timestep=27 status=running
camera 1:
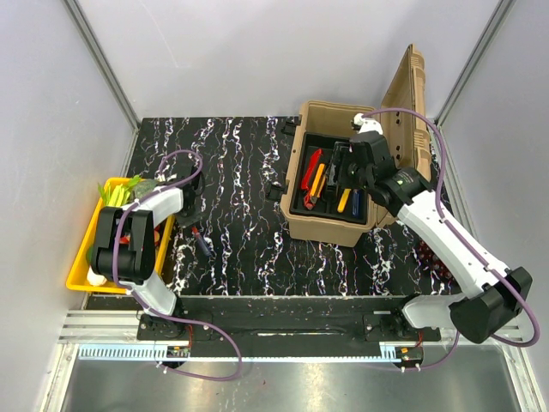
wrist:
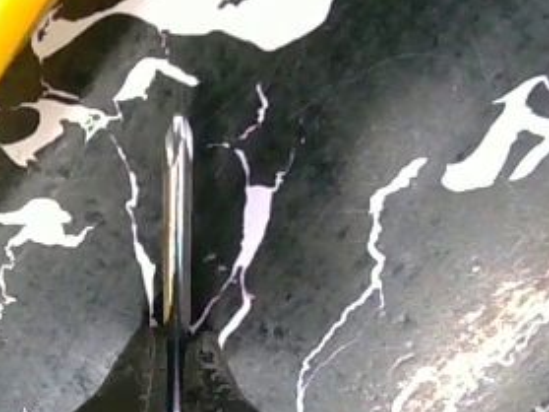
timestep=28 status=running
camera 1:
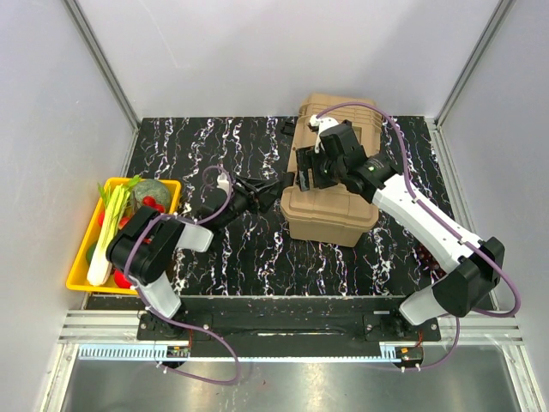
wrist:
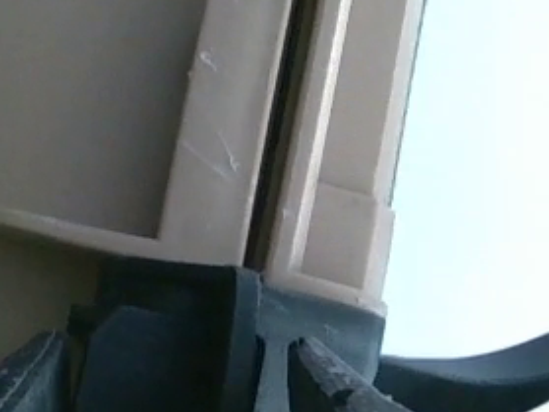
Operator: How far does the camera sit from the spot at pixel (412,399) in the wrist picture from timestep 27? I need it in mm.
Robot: 156 mm.
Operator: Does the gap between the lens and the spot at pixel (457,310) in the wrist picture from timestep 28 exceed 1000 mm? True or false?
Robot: False.
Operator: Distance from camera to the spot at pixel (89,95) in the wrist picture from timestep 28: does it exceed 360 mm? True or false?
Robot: False.
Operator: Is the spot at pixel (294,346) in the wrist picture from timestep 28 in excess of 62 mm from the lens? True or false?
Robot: True.
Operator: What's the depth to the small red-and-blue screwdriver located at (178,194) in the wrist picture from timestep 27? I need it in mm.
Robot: 135 mm.
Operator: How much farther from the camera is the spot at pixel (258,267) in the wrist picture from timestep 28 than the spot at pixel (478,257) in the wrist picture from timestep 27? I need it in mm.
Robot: 29 mm.
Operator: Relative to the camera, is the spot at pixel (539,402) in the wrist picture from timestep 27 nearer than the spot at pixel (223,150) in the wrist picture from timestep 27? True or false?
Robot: False.
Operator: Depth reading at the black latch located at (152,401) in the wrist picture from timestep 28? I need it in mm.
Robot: 131 mm.
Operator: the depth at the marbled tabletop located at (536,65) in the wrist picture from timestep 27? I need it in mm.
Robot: 131 mm.
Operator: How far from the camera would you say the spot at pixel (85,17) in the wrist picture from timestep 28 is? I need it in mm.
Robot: 194 mm.
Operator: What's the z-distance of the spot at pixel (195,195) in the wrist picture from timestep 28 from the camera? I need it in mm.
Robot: 167 mm.
